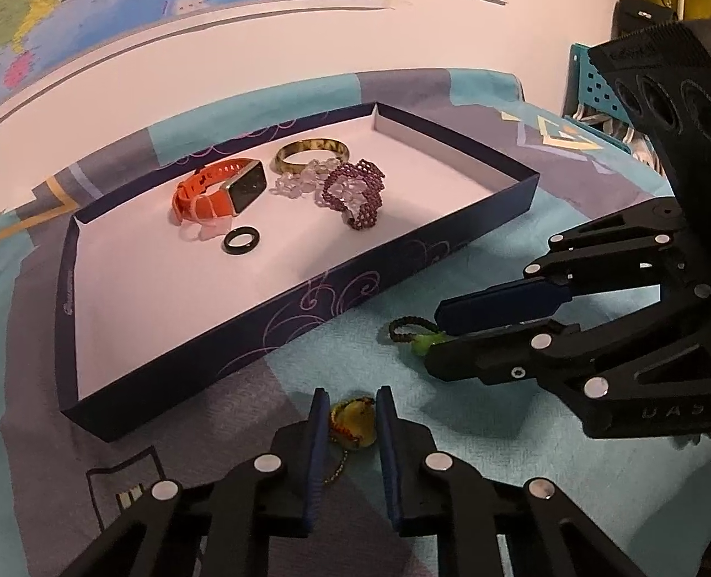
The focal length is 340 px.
How far back from the lens is the surface at column 577, row 442? Report lengths in centimetres. Don't use digits.
=> eleven centimetres
Please determine how far apart the surface at column 589, row 420 and the surface at column 404, row 120 are. Report lengths in centimetres. Don't use digits.
=> twenty-nine centimetres
Is the surface at column 601, row 361 more distant from the camera than 5 centimetres? (Y/N)
=> Y
The surface at column 573, row 327 and the surface at column 589, row 420: which of them is farther from the lens?
=> the surface at column 573, row 327
From the camera, how far is the surface at column 404, row 120? Report lengths in centimetres. Don't use digits.
=> twenty-nine centimetres
Can you tell me which is farther away, the surface at column 487, row 466 or the surface at column 287, row 556?
=> the surface at column 487, row 466
Compute the norm of the vector from the surface at column 573, row 327 to the surface at column 487, row 466. Report lengths in centimetres. Don't use digits.
=> six centimetres
What is the direct line distance between the surface at column 601, row 361 and the surface at column 577, row 442? Report lengths in centimetres. Don't use digits.
=> six centimetres
